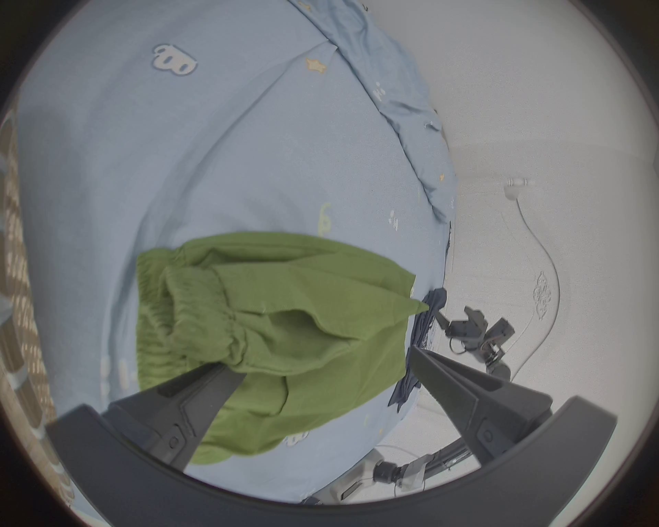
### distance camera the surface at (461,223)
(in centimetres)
92.1 cm

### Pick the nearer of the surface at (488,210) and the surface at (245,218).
the surface at (245,218)

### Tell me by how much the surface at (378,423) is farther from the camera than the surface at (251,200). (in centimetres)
27.8 cm

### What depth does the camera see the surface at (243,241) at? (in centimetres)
13.5 cm

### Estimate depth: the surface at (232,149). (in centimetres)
12.3 cm

